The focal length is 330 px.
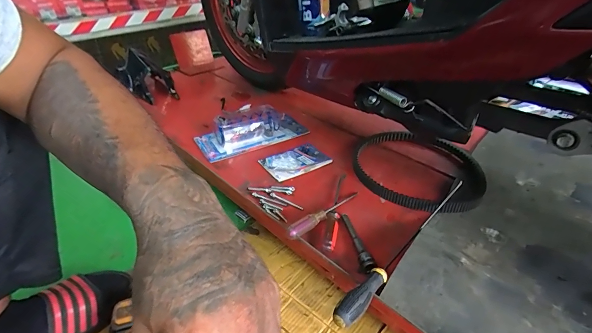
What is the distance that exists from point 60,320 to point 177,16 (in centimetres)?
169.1

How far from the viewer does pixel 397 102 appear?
0.495 meters

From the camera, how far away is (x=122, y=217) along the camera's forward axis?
83.6cm

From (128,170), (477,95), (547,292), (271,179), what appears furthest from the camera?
(271,179)

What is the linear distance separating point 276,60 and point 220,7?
0.422m

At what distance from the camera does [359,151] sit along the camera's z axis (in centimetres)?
74.1

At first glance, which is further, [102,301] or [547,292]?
[102,301]

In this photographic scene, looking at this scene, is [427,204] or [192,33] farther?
[192,33]

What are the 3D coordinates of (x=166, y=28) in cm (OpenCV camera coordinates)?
(-67.9, -72.0, 172.3)

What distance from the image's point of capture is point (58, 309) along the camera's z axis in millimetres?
536

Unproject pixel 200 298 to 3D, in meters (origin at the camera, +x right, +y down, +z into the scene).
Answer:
(-0.049, 0.068, 0.169)

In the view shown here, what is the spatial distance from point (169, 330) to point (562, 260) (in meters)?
0.579

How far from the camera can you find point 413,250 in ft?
1.516

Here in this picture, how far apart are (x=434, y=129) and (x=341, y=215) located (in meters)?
0.210

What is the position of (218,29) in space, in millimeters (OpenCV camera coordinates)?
(-264, -470, 1127)

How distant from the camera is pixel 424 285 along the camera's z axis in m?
0.423

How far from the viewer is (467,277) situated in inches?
17.06

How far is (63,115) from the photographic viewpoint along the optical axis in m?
0.270

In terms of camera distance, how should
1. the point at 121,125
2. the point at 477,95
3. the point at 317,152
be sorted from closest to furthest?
the point at 121,125 → the point at 477,95 → the point at 317,152

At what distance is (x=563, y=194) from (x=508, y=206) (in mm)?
119

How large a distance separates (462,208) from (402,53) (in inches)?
12.24

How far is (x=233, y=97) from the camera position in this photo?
106.3cm

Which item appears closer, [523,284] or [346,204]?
[523,284]
